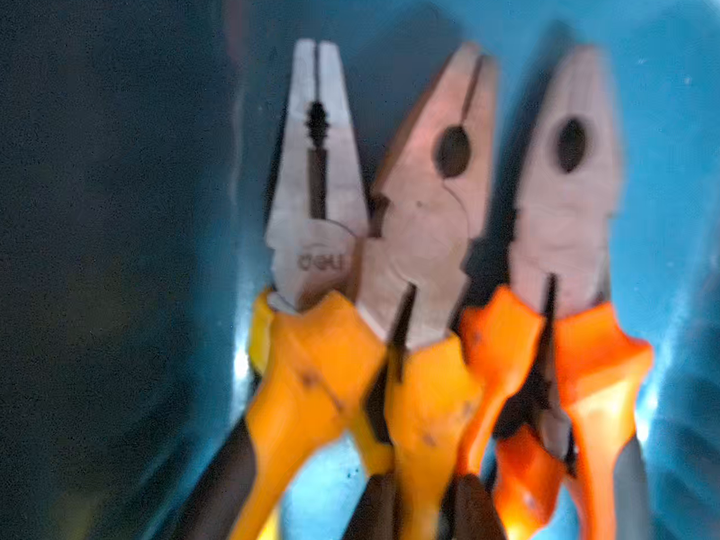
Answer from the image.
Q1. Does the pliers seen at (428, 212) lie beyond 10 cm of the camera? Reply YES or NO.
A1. NO.

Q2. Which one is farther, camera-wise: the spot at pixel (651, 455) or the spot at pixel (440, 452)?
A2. The spot at pixel (651, 455).

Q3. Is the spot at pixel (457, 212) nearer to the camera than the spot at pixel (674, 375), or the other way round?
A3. The spot at pixel (457, 212).

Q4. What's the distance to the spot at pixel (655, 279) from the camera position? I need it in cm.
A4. Around 10.2 cm.

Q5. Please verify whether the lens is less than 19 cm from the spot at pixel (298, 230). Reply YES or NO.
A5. YES.

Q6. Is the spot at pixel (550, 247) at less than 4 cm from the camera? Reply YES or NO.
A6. NO.

